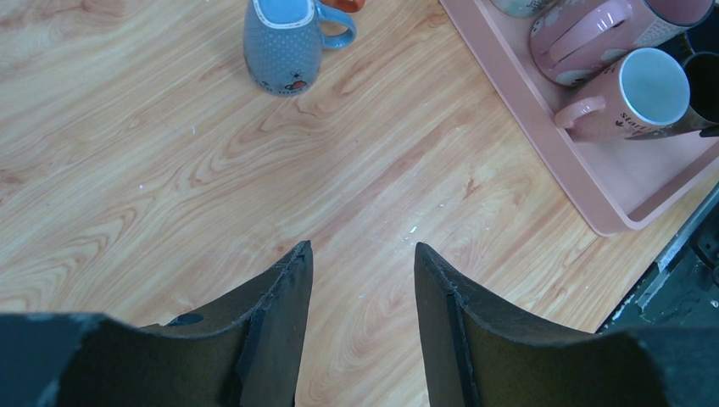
1. Which 3D move takes the small pink mug at (x=645, y=85) to the pink patterned mug at (x=588, y=31), stated as camera left/right, up/down and forward/back distances? [cm] Roughly is fine. Use signs: + is right and up and forward.
[-8, 3, -5]
2. Does the small pink mug at (x=645, y=85) span less than 3 cm in width? Return a boolean.
false
